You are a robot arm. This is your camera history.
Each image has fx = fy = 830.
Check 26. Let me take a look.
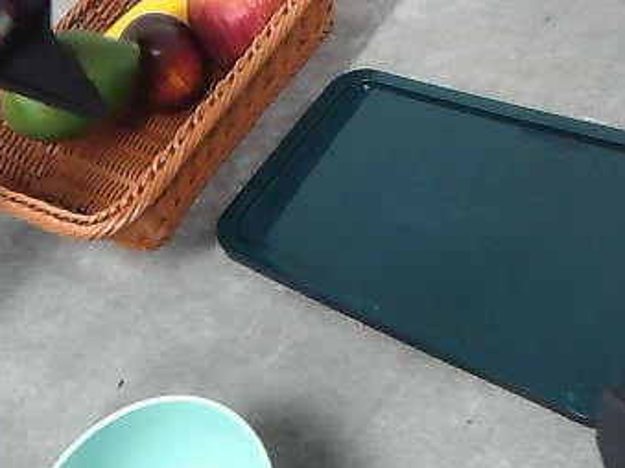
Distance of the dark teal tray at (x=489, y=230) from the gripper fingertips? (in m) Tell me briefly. roughly 0.341m
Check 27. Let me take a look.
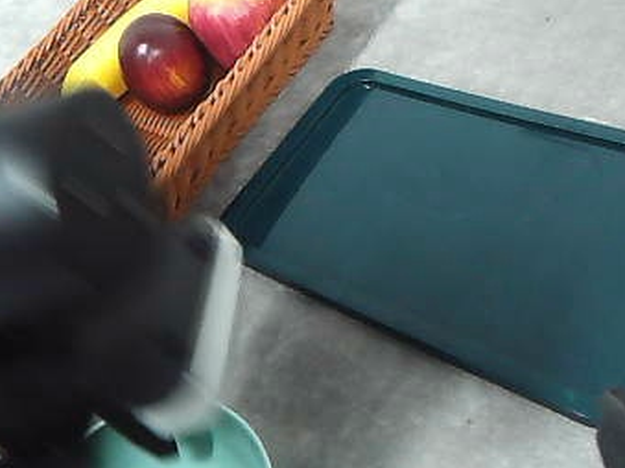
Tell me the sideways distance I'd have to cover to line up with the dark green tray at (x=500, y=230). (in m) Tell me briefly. About 0.111m to the right, I think.
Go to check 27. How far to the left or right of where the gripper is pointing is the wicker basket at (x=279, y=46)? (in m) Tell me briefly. 0.009m to the left or so.
